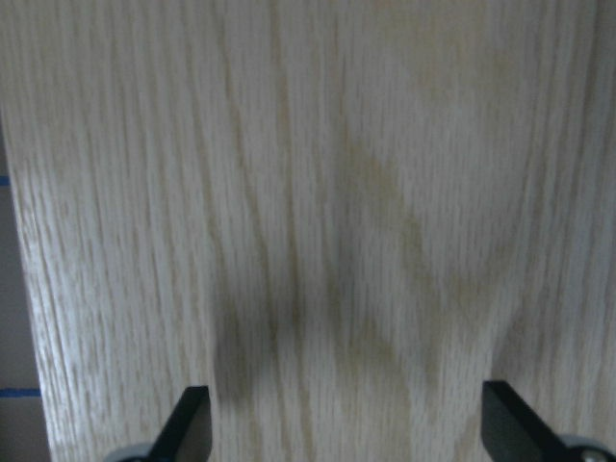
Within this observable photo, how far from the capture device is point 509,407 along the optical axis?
0.416 ft

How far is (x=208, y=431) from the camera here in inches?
5.58

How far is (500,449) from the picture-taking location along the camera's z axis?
0.13 m
